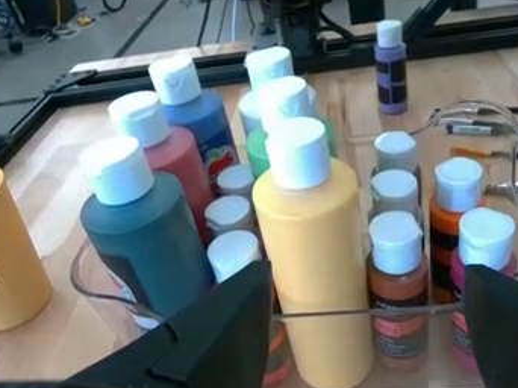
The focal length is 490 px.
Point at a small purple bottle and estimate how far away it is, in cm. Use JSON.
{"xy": [391, 49], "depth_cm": 51.7}
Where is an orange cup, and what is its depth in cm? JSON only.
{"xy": [2, 296], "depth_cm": 34.8}
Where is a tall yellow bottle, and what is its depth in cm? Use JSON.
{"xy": [308, 190], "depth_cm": 21.6}
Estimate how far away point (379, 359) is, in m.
0.272
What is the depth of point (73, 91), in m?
0.705
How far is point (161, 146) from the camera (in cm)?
26.8
